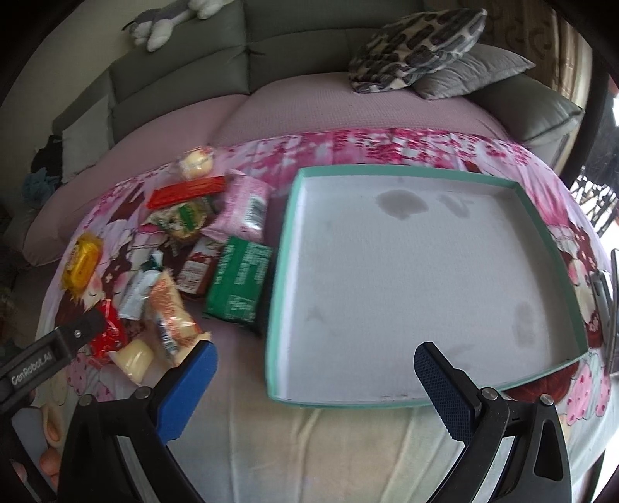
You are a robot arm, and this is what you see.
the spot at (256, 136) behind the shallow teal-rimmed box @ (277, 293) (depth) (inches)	9.1
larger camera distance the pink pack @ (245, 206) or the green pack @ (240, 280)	pink pack
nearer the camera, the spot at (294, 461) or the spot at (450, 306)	spot at (294, 461)
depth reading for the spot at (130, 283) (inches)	7.7
